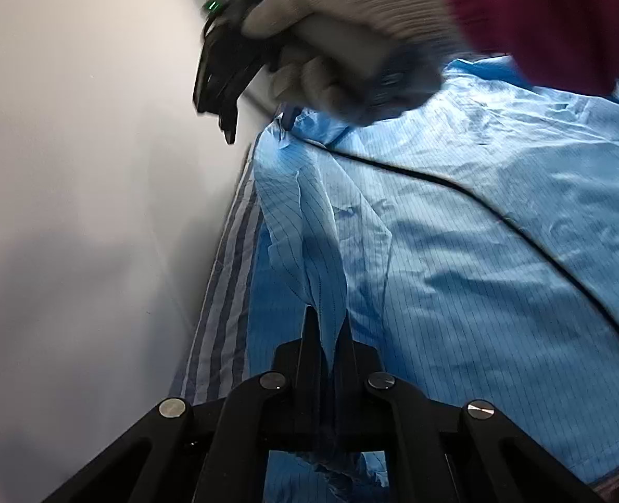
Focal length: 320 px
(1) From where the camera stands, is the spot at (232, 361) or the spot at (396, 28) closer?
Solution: The spot at (396, 28)
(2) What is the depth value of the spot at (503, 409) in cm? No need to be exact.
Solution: 15 centimeters
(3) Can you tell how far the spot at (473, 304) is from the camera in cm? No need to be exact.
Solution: 21 centimeters
